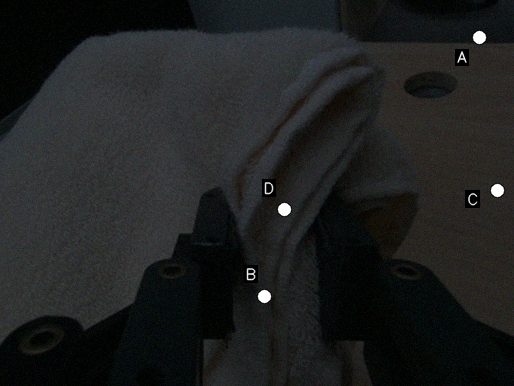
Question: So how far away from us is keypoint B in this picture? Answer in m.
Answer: 0.079

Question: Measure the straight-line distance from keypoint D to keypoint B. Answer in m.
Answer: 0.020

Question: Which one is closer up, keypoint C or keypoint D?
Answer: keypoint D

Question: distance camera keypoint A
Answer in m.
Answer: 1.377

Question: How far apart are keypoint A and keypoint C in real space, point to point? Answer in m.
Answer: 1.424

